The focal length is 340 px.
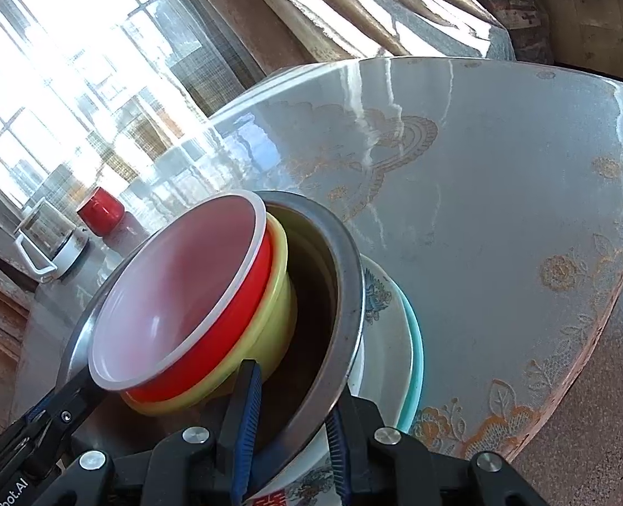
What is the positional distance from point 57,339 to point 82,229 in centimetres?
33.5

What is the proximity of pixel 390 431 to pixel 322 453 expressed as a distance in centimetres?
7.2

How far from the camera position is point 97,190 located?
2.009ft

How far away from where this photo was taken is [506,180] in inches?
9.57

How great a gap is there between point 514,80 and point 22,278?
137.6 cm

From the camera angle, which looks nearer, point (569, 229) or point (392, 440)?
point (392, 440)

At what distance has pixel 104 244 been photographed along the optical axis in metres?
0.615

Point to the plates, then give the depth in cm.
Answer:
[387, 352], 15.5 cm

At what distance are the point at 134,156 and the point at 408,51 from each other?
99.4 centimetres

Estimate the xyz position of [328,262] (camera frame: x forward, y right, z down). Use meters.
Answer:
(0.133, 0.007, 0.004)

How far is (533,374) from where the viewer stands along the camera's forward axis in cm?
14.5

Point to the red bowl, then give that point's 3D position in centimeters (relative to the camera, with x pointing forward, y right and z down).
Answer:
[181,302], at (18.6, -7.5, 2.8)

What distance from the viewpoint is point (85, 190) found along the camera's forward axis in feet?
3.211

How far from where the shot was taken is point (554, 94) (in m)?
0.288

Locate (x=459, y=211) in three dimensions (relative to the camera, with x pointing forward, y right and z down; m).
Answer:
(0.246, 0.115, -0.033)

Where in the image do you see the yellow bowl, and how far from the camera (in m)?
(270, 330), 0.121 m

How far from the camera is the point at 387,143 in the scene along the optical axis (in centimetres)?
35.8

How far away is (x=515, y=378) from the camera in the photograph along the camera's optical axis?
0.149 meters

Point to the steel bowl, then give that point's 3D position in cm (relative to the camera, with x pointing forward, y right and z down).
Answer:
[342, 324], at (10.8, 1.0, 2.3)

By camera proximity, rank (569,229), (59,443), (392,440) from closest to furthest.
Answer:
1. (392,440)
2. (59,443)
3. (569,229)

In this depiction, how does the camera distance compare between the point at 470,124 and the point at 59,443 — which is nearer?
the point at 59,443
